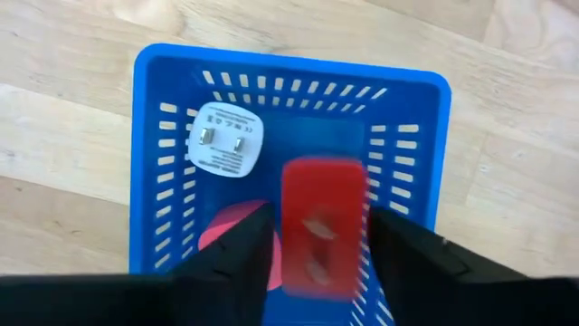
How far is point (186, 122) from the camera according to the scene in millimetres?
129

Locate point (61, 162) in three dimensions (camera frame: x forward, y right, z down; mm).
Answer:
(149, -119, 0)

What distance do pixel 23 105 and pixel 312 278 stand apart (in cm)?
16.2

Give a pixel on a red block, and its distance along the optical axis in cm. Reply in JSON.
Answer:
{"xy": [323, 227], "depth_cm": 10.4}

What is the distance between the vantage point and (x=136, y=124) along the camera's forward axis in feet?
0.322

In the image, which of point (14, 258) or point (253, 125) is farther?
point (14, 258)

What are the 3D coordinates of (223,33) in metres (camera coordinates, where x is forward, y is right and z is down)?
(0.149, -0.035, -0.067)

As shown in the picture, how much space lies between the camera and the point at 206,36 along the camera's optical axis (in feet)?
0.488

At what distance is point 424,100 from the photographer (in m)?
0.112

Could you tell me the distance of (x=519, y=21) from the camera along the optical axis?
16.7 centimetres

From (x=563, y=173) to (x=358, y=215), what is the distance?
0.172m

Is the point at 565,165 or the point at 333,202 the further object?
the point at 565,165

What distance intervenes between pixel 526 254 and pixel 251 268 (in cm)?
20.7

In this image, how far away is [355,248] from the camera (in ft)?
0.346

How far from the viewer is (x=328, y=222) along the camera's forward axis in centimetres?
10.4

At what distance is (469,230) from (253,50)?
0.557ft

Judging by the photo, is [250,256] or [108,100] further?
[108,100]

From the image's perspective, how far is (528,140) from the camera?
0.179m
